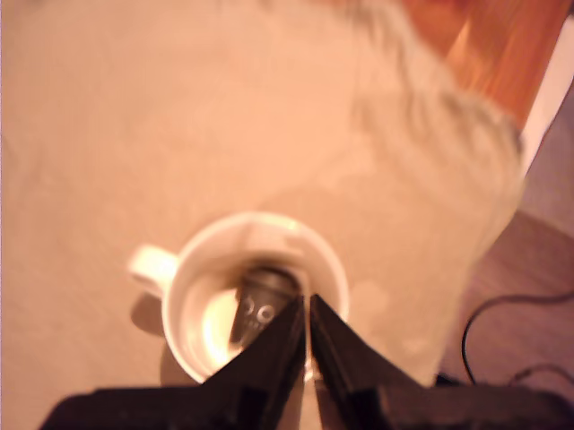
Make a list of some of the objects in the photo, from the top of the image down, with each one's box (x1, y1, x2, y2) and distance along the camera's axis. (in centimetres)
- beige cloth: [2, 0, 521, 429], 29.6 cm
- white mug: [128, 212, 349, 383], 20.1 cm
- black plastic object: [230, 266, 300, 348], 22.8 cm
- black cable: [461, 291, 574, 384], 116.6 cm
- black cable: [509, 363, 574, 385], 108.6 cm

